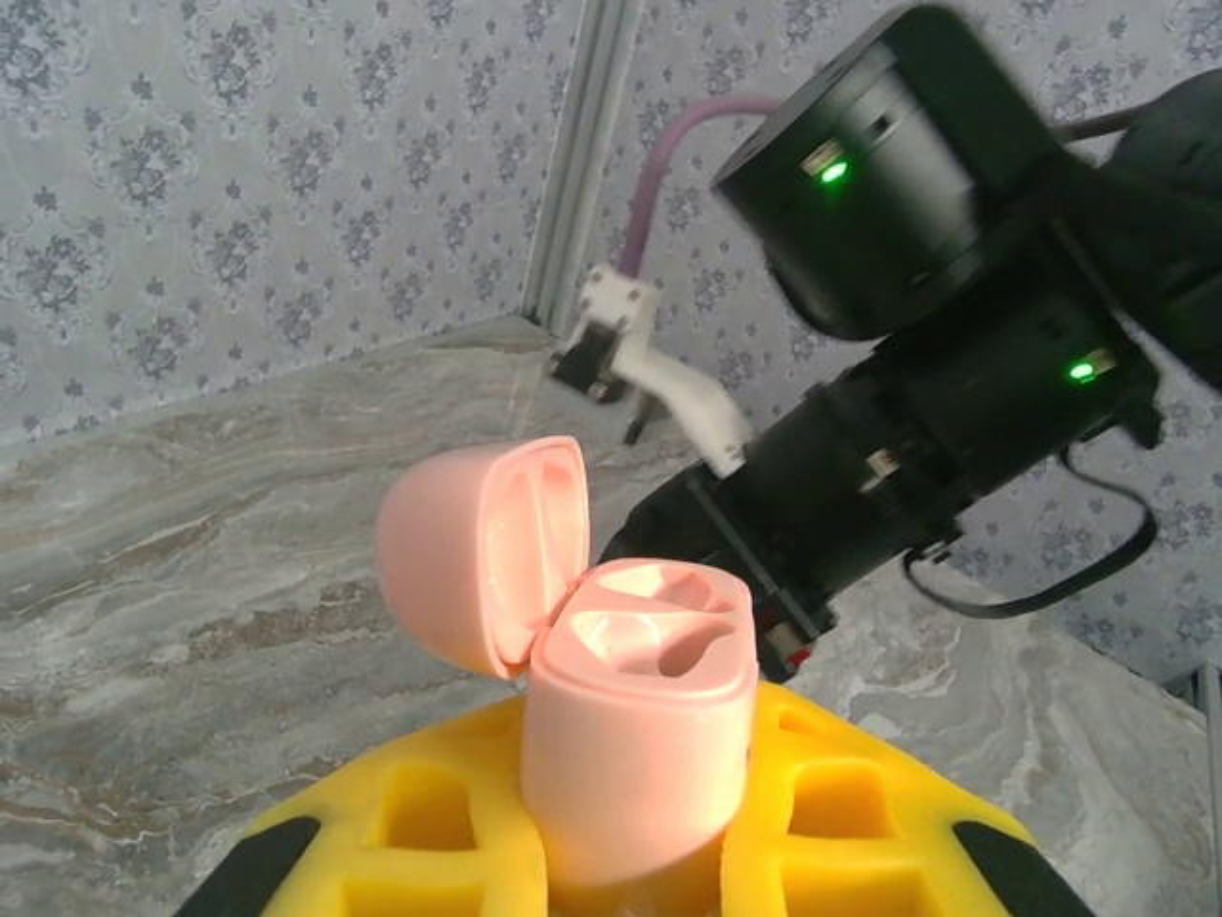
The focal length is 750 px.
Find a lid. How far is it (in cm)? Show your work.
Pixel: (480, 574)
Endpoints: (483, 447), (483, 673)
Apparent size = 673 - 447 = 226 px
Physical size: about 1.9 cm
Distance from the camera = focal length * physical size / apparent size = 750 * 1.9 / 226 = 6.3 cm
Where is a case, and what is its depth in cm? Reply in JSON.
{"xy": [631, 736], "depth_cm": 5.5}
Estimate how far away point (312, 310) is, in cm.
62.5
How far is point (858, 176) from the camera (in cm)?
16.6
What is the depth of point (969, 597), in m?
0.610
